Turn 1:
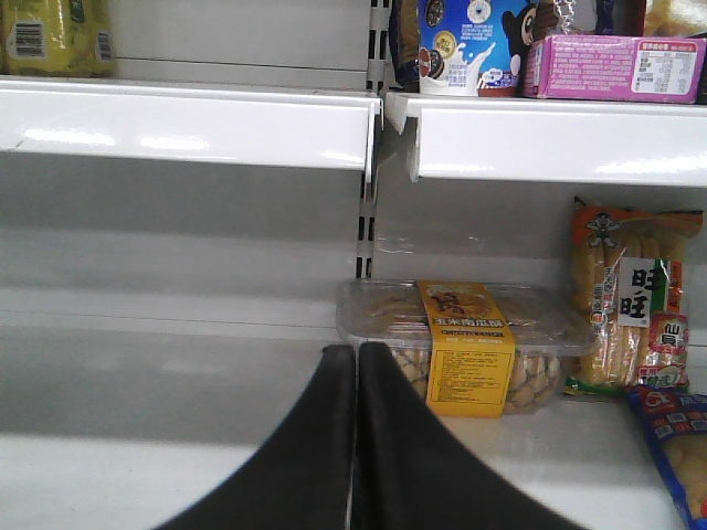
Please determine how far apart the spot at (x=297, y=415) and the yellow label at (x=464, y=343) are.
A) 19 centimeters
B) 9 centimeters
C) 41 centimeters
C) 41 centimeters
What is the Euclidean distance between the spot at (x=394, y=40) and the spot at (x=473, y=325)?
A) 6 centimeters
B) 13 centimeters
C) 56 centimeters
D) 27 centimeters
D) 27 centimeters
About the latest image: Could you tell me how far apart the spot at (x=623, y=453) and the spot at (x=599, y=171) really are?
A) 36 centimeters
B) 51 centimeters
A) 36 centimeters
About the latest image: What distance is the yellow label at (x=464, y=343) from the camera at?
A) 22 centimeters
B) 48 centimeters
B) 48 centimeters
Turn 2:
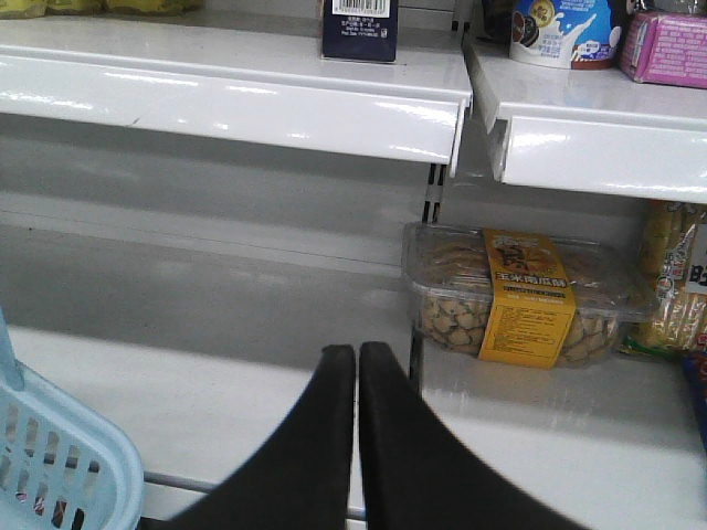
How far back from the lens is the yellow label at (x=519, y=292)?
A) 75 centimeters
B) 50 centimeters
B) 50 centimeters
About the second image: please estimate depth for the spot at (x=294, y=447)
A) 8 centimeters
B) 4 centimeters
A) 8 centimeters
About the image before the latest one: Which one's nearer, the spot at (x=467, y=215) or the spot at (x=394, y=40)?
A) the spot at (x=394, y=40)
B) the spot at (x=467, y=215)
A) the spot at (x=394, y=40)
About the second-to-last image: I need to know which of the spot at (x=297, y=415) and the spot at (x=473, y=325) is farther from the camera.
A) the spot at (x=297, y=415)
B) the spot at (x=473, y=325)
B) the spot at (x=473, y=325)
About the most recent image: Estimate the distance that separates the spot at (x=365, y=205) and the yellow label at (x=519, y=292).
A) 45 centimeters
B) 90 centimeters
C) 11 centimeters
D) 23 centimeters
D) 23 centimeters
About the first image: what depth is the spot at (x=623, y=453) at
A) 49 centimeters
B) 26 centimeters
A) 49 centimeters
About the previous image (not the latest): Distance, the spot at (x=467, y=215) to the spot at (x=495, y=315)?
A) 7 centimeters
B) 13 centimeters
B) 13 centimeters
